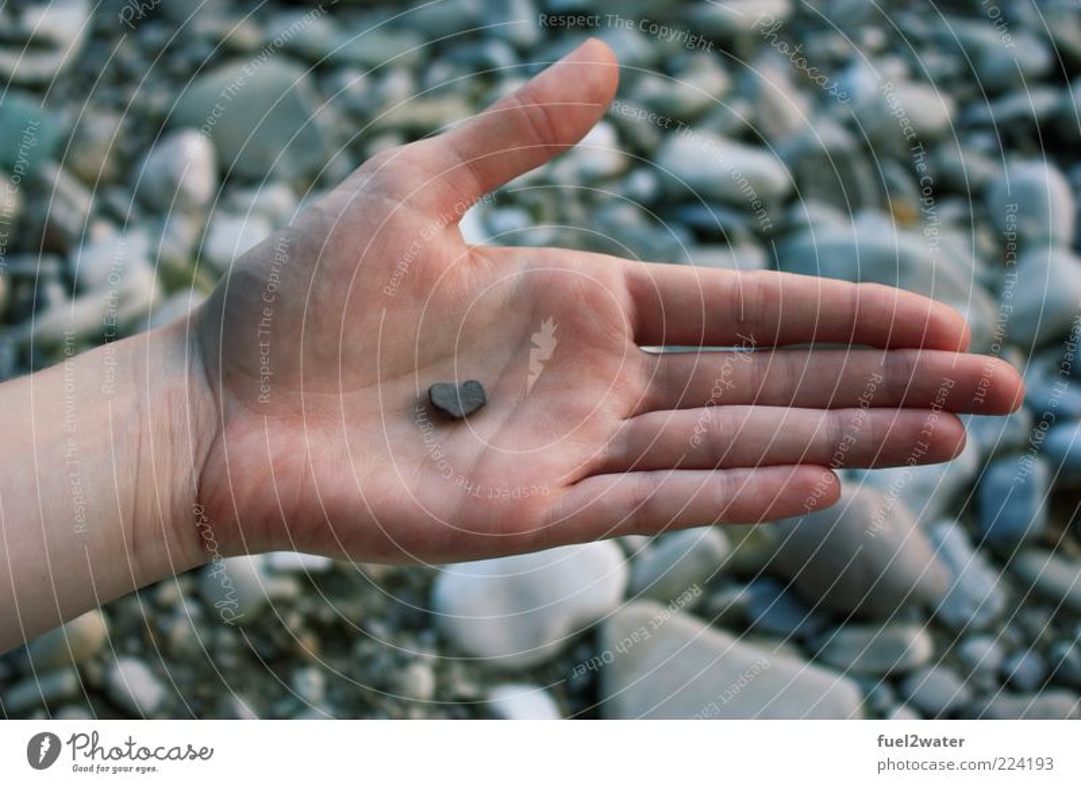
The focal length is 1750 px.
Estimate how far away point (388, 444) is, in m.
0.484
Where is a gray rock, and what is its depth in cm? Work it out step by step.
Position in the image: (708, 674)
Opposite edges: (606, 650), (860, 701)
Span in pixels = sqrt((860 - 606)**2 + (701 - 650)**2) = 259 px
Actual span ~ 8.0 cm
Distance from the camera = focal length * actual span / span in pixels = 1750 * 8.0 / 259 = 54.1 cm
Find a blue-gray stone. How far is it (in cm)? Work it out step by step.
Position in the image: (968, 581)
Opposite edges: (946, 521), (983, 628)
Span in pixels = sqrt((983 - 946)**2 + (628 - 521)**2) = 113 px
Actual span ~ 3.6 cm
Distance from the camera = focal length * actual span / span in pixels = 1750 * 3.6 / 113 = 55.8 cm
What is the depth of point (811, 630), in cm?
55.4
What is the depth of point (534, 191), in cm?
63.1
